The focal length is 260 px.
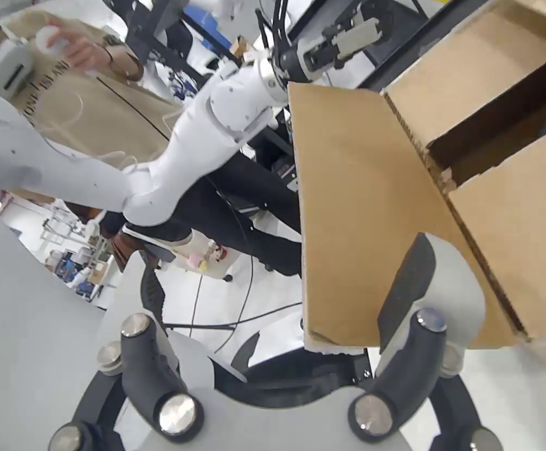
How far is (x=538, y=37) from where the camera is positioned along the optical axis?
0.608 ft

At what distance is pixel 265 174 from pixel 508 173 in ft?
2.975

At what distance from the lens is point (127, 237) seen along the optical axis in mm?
1113

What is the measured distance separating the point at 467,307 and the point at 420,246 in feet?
0.079

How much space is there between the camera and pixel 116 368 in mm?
78

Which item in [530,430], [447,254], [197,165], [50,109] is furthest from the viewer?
[50,109]

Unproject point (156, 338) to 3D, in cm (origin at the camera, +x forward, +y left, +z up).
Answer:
(8.0, 3.4, -3.4)

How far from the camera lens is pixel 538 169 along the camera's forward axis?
0.148 metres

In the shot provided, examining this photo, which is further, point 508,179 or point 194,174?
point 194,174

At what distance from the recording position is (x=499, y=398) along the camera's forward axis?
0.228 meters

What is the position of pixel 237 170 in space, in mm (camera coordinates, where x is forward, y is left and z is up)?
(962, 131, 192)

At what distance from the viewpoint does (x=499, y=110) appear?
0.221 meters

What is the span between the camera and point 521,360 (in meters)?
0.227

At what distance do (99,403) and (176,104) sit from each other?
90.5 centimetres

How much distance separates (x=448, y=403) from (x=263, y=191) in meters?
0.977

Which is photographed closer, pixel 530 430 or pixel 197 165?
pixel 530 430

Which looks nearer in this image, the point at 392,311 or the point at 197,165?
the point at 392,311

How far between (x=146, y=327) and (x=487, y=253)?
0.633 feet

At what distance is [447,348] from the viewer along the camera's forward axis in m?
0.074

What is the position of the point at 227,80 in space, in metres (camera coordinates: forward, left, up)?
(0.413, 0.074, 0.228)

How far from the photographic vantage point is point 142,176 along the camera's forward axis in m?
0.546

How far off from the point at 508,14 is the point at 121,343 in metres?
0.374

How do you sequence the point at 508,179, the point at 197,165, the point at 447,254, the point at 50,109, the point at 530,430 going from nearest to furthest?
the point at 447,254
the point at 508,179
the point at 530,430
the point at 197,165
the point at 50,109
